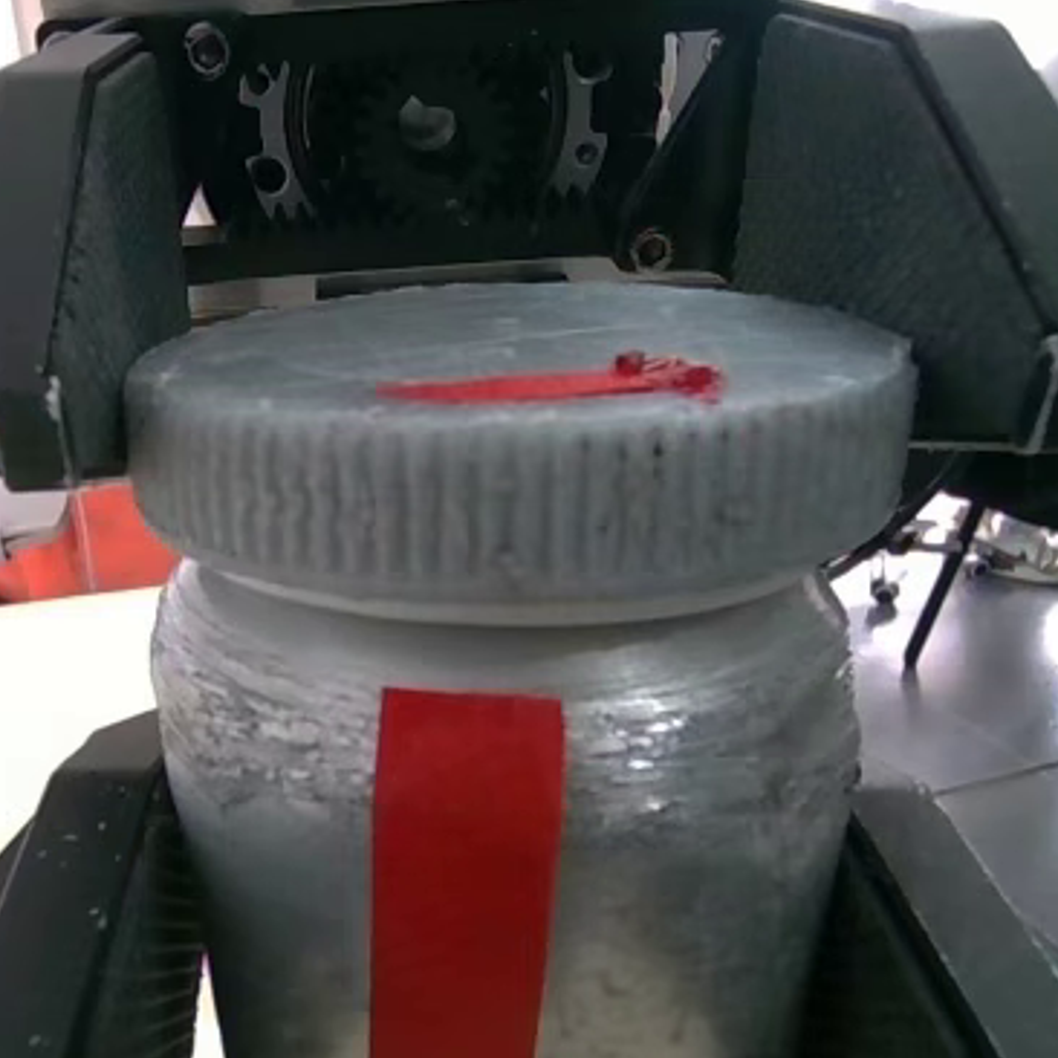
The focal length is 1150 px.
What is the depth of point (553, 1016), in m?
0.066
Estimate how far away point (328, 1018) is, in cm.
7.0
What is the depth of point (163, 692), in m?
0.073
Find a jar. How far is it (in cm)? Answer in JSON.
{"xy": [492, 1042], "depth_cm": 6.6}
